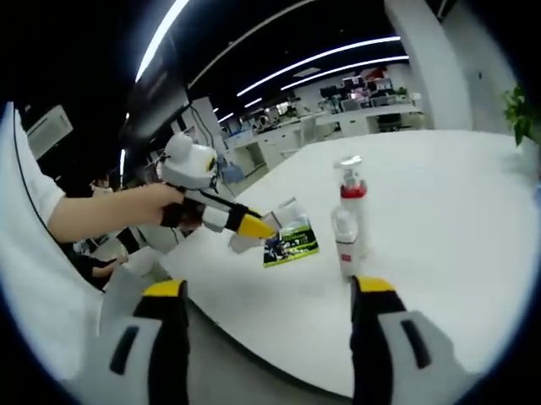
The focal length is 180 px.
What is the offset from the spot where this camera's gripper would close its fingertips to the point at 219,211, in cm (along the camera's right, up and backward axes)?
(-7.4, 4.3, -9.1)

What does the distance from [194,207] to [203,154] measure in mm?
75

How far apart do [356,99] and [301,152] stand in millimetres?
3458

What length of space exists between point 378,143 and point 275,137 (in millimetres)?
2235

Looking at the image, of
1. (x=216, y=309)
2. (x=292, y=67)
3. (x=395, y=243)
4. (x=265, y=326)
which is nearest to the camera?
(x=265, y=326)

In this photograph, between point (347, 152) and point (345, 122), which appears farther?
point (345, 122)

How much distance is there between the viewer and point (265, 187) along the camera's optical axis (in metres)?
0.74

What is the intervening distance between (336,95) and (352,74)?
106.5 cm

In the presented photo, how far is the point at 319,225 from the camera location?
0.39 m

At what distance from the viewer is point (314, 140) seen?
2069 mm

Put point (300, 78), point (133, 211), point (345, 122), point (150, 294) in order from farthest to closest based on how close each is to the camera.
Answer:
point (300, 78), point (345, 122), point (133, 211), point (150, 294)

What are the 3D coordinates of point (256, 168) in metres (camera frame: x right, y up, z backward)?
(-0.286, 0.781, -4.095)

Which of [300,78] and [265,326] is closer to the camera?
[265,326]

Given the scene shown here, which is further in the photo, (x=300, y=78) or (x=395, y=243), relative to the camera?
(x=300, y=78)

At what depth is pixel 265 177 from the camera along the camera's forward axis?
0.89 metres

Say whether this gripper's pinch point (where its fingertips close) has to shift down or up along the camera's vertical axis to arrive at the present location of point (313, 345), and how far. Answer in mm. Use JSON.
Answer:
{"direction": "down", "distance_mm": 130}

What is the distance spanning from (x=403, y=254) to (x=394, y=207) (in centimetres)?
13.8

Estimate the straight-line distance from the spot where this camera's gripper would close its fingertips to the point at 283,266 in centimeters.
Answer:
20.9

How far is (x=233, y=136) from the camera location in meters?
3.61

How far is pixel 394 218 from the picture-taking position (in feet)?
0.99

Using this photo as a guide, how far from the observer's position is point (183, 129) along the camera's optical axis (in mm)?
741

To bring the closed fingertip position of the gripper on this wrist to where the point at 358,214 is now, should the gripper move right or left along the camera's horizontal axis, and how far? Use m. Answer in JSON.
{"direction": "right", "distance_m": 0.115}

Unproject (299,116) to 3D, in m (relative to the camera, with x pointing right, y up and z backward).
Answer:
(0.995, 2.770, -5.194)

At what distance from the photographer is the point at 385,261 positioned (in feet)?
0.76

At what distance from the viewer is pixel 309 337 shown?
7.05 inches

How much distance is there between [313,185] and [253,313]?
455 mm

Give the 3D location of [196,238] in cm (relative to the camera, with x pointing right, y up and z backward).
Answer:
(-24.9, -12.6, -56.6)
